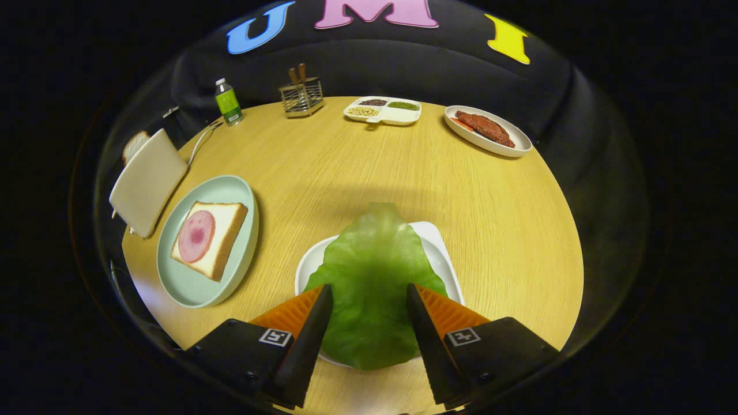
farther object (the large green lettuce leaf near (x=369, y=276) | the round wooden table near (x=507, y=230)): The round wooden table.
camera depth of the pale green plate near (x=230, y=190): 20 cm.
measured depth of point (x=281, y=321): 8 cm.
camera distance difference point (x=333, y=178) vs point (x=409, y=253): 8 cm.
